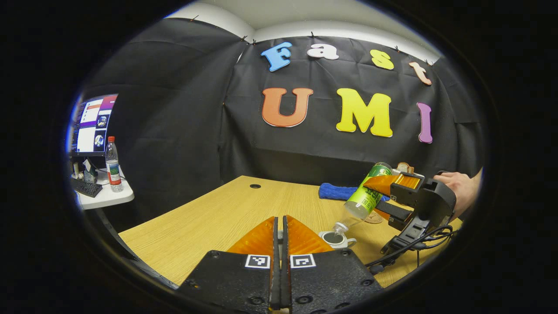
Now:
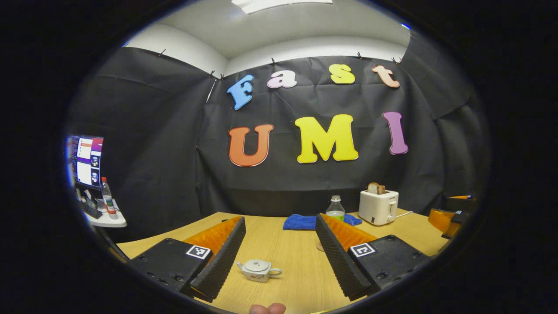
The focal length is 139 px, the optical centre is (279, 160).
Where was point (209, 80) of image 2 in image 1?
[241, 44]
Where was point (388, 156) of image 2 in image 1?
[416, 141]
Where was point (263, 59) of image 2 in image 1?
[299, 32]
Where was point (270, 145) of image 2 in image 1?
[309, 108]
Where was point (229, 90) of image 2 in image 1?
[263, 53]
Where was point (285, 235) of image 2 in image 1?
[325, 204]
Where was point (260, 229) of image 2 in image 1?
[295, 196]
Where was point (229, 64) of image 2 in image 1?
[257, 33]
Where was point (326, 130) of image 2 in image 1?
[366, 104]
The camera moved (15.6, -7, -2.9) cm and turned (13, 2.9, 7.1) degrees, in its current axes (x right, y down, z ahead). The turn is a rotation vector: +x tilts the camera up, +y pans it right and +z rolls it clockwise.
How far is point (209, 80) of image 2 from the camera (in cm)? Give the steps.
Same point in image 1: (241, 44)
Lens distortion: too large to triangulate
Depth ≈ 104.7 cm
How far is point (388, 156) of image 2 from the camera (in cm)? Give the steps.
Same point in image 1: (416, 141)
Lens distortion: too large to triangulate
Depth ≈ 59.8 cm
